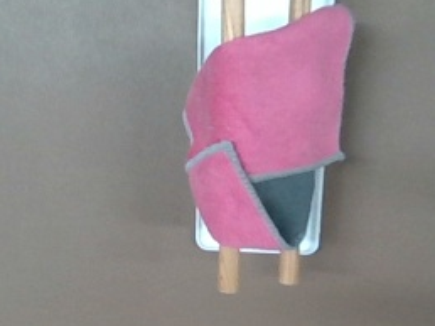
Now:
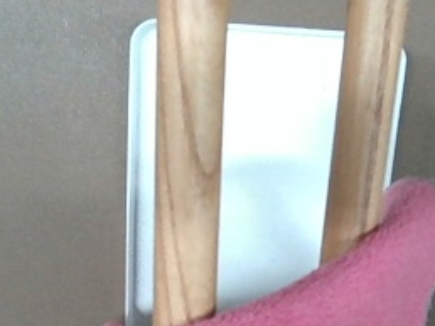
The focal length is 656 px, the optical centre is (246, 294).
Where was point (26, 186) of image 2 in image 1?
[145, 38]
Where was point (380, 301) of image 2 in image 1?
[311, 42]
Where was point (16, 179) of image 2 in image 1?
[139, 35]
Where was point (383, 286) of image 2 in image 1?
[312, 35]
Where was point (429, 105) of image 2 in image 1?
out of view
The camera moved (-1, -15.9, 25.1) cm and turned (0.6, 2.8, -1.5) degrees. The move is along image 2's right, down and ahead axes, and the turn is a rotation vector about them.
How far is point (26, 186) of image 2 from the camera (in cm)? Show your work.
Match in image 1: (145, 38)
Lens distortion: small
With the camera's turn undone = (145, 38) rotated by (-0.6, -2.8, 1.5) degrees = (119, 41)
Shift in y = 41 - 186 = -145 px
Pixels from centre = 41 - 294 = -253 px
Depth = (focal length × move down - pixels from centre × move ahead) / shift = (656 × (-15.9) - (-253) × 25.1) / (-145) = (-10430.4 - (-6350.3)) / (-145) = -4080.1 / (-145) = 28.1 cm
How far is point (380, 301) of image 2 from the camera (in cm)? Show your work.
Match in image 1: (311, 42)
Lens distortion: small
With the camera's turn undone = (311, 42) rotated by (-0.6, -2.8, 1.5) degrees = (285, 52)
Shift in y = 52 - 301 = -249 px
Pixels from centre = 52 - 294 = -242 px
Depth = (focal length × move down - pixels from centre × move ahead) / shift = (656 × (-15.9) - (-242) × 25.1) / (-249) = (-10430.4 - (-6074.2)) / (-249) = -4356.2 / (-249) = 17.5 cm
